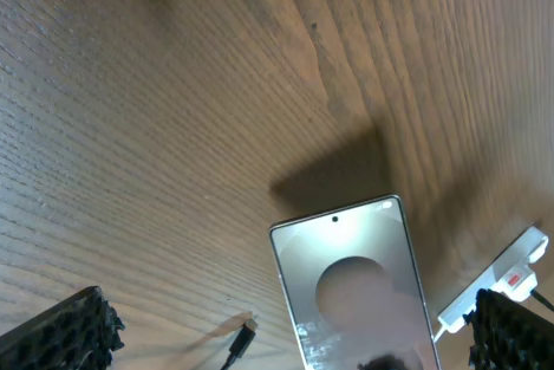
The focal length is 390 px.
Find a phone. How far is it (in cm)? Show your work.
Location: (349, 271)
Edge pixels: (292, 319), (420, 289)
Size in the image = √((420 - 292)² + (319 - 289)²) = 131 px
Real size ≈ 7.6 cm
Depth = focal length · real size / size in the image = 390 · 7.6 / 131 = 22.6 cm
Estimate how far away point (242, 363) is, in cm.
34.8
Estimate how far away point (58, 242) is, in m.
0.180
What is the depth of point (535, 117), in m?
0.383
